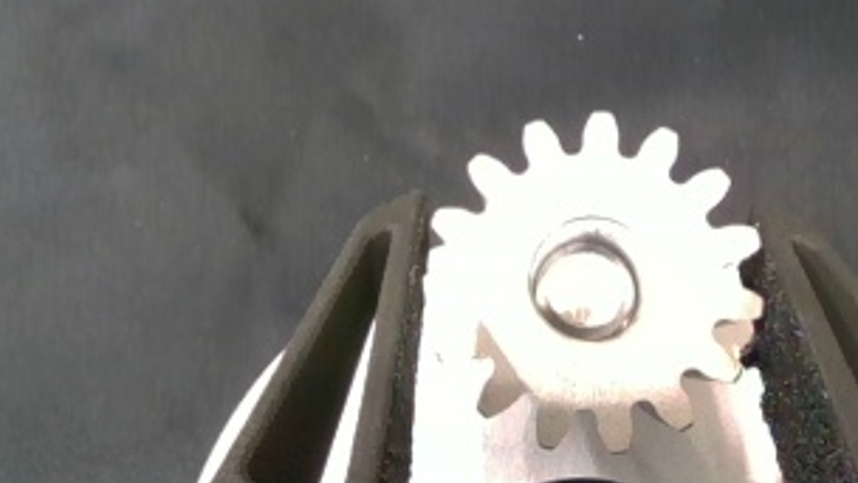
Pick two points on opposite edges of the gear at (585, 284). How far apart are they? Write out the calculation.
True span ≈ 3.5 cm
Endpoints: (477, 315), (756, 235)
Span in the image = √((756 - 477)² + (315 - 235)²) = 290 px
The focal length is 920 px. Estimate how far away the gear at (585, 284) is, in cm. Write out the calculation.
Depth = focal length · true span / span in the image = 920 · 3.5 / 290 = 11.1 cm
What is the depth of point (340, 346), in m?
0.10
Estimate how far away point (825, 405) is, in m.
0.09
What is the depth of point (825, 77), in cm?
17.1
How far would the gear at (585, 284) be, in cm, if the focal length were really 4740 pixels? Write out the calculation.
Depth = focal length · true span / span in the image = 4740 · 3.5 / 290 = 57.2 cm
